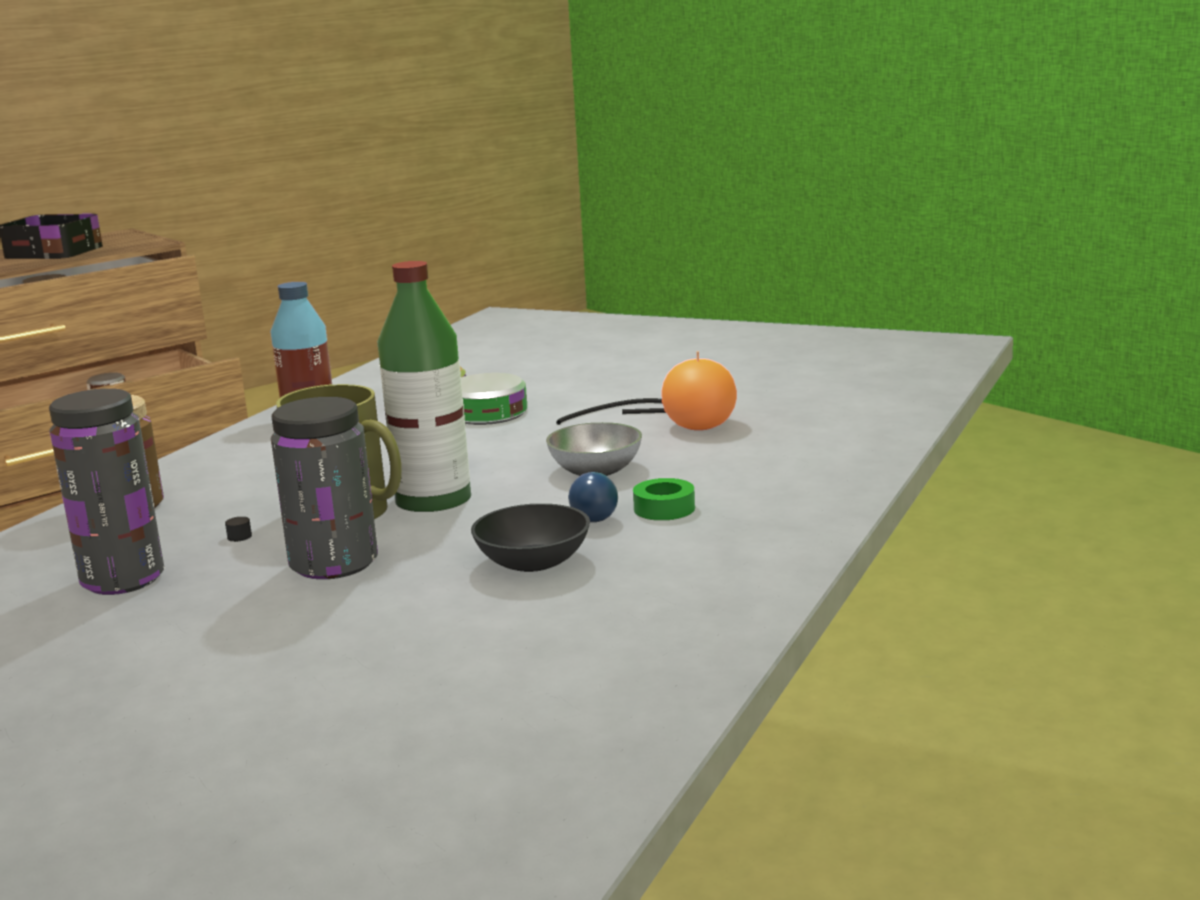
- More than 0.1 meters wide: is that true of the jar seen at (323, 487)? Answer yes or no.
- no
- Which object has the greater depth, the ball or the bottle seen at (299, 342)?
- the bottle
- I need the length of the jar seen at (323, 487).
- approximately 0.14 meters
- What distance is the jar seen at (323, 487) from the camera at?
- approximately 1.07 meters
